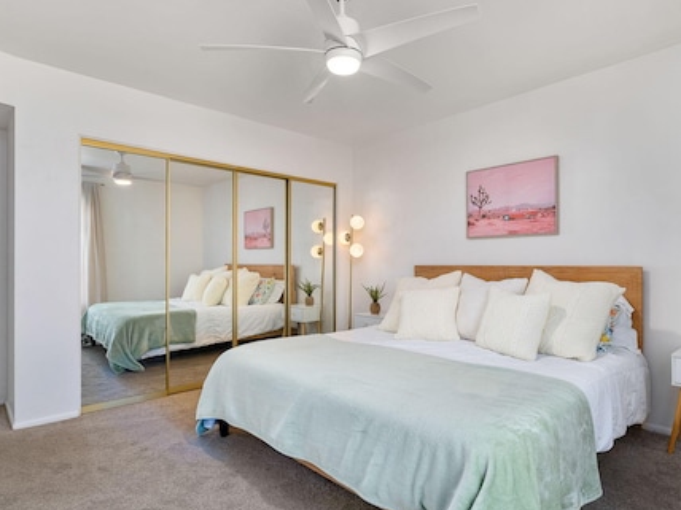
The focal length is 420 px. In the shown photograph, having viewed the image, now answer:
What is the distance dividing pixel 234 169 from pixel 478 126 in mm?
2347

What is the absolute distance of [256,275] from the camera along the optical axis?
442cm

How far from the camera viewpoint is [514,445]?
1.30 m

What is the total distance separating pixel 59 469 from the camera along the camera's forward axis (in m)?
2.47

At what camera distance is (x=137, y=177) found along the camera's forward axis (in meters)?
3.77

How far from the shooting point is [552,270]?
10.1 feet

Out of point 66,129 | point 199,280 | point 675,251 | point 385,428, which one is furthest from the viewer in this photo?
point 199,280

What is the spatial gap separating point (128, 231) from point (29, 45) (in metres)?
1.37

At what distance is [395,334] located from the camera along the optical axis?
324 cm

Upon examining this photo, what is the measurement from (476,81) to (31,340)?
12.4ft

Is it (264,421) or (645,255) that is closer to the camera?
(264,421)

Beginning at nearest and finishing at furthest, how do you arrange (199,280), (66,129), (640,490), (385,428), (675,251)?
1. (385,428)
2. (640,490)
3. (675,251)
4. (66,129)
5. (199,280)

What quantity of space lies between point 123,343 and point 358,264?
8.23 ft

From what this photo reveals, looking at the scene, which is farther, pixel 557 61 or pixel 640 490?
pixel 557 61

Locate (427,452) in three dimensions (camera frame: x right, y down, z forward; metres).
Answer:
(0.32, 0.70, 1.43)

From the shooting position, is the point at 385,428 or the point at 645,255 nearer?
the point at 385,428

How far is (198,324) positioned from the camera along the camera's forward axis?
4.06 m

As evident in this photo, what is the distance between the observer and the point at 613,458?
2246 millimetres

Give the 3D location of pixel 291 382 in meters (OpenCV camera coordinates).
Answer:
(-0.23, 0.64, 2.11)

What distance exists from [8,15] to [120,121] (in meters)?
0.99

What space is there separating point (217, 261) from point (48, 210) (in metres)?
1.32

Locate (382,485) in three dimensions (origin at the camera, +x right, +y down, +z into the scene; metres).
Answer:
(0.17, 0.88, 1.55)

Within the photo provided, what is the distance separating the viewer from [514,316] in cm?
243
